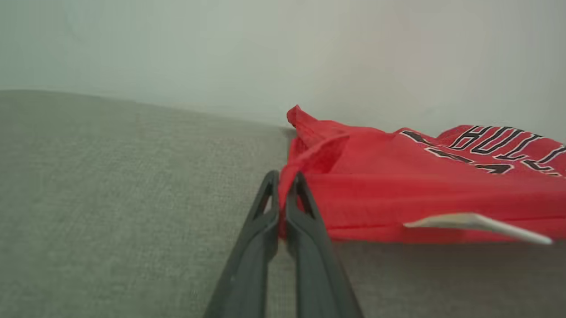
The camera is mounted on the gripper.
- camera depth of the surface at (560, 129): 20.1 inches.
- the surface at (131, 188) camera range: 6.7 inches.
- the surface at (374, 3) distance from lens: 15.0 inches.
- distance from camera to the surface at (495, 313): 5.6 inches.
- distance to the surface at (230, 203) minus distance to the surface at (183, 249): 1.5 inches.
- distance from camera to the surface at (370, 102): 17.9 inches.
